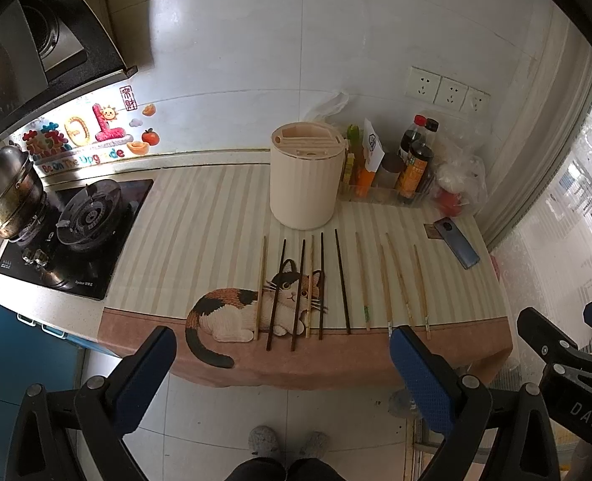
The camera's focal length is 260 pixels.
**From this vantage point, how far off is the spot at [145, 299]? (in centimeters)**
Around 49.3cm

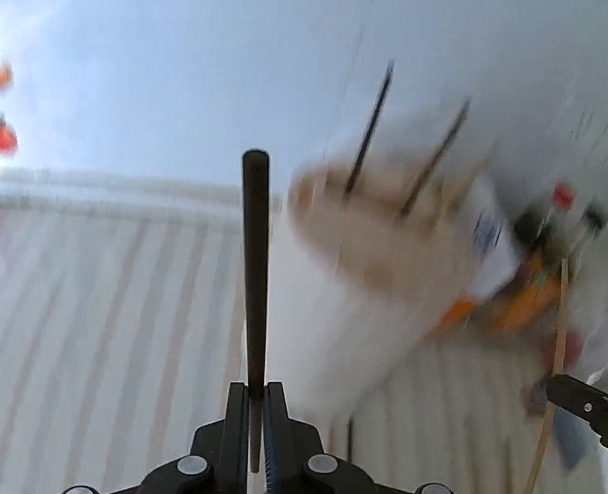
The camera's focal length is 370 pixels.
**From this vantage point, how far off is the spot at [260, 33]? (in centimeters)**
Around 30.8cm

